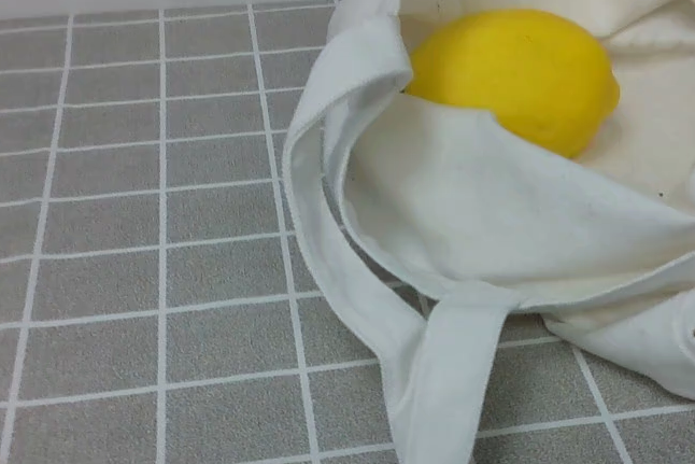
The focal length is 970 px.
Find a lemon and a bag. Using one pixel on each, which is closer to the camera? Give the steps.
Lemon: at (512, 64), depth ~ 35.0 cm
Bag: at (666, 241), depth ~ 29.3 cm
Comparison: 29.3 < 35.0
Closer to the camera: bag
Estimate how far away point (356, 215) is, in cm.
33.9
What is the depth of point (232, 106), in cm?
45.3
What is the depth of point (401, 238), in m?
0.343
